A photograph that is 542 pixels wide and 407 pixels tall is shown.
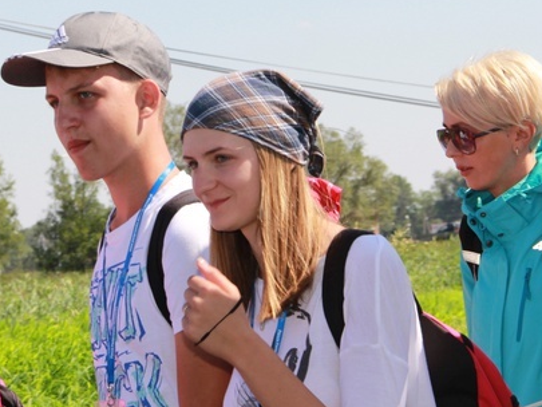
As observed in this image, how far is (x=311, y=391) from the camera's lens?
212 centimetres

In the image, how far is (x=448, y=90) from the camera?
11.2 feet

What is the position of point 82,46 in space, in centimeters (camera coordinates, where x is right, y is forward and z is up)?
(-51, 296, 42)

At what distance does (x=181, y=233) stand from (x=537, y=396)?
3.73 feet

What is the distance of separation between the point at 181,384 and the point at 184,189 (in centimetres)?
60

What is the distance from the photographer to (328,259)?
219 cm

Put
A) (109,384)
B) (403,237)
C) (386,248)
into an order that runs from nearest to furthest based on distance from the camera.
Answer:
(386,248), (109,384), (403,237)

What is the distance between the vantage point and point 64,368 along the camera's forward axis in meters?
12.5

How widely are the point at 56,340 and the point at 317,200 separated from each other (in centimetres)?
1215

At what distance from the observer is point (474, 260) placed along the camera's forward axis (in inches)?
140

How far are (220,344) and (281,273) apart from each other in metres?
0.21

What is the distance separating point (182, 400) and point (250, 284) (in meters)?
0.32

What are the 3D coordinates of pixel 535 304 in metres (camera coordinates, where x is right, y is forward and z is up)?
(0.74, 3.16, -0.28)

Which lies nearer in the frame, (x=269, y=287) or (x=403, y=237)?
(x=269, y=287)

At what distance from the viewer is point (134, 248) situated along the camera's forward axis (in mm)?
2837

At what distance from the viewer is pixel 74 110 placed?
2956 millimetres

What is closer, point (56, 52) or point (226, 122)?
point (226, 122)

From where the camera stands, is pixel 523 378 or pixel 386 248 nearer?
pixel 386 248

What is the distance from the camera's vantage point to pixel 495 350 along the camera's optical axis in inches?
130

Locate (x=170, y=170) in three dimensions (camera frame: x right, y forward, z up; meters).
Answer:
(-0.28, 3.03, 0.09)

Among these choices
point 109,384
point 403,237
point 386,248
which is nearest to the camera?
point 386,248

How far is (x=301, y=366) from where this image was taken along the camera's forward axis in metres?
2.18

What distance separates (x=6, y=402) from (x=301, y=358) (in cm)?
184
